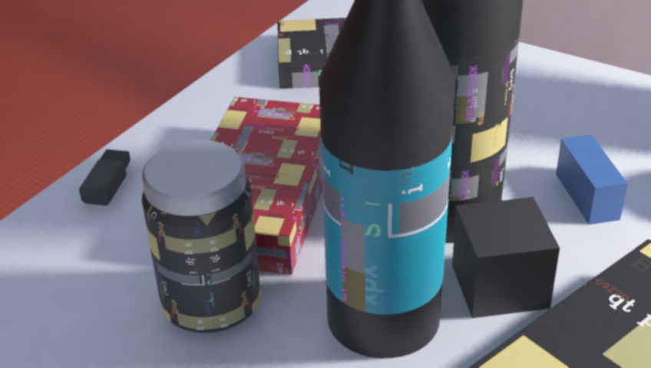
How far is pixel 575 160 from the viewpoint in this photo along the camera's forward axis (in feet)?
2.370

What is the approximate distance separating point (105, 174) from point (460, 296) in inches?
11.64

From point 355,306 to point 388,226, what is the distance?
0.234ft

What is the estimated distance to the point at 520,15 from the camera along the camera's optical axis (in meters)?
0.619

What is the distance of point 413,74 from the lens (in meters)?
0.498

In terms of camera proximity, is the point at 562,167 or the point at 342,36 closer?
the point at 342,36

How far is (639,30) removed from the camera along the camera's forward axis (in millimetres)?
1249

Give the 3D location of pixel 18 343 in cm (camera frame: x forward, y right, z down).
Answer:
(63.3, -20.4, 10.6)

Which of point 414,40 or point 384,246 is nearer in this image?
point 414,40

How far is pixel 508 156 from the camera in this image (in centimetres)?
78.7

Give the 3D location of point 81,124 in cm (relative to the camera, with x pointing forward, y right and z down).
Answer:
(211.3, -54.0, -13.2)

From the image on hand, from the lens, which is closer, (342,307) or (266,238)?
(342,307)

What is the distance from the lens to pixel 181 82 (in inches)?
88.45

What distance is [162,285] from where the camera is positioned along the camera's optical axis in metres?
0.618

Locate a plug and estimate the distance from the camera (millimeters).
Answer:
(105,178), 749 millimeters

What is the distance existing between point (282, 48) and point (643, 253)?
0.400 metres

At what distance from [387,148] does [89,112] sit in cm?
174.0

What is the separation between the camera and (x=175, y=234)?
0.578 m
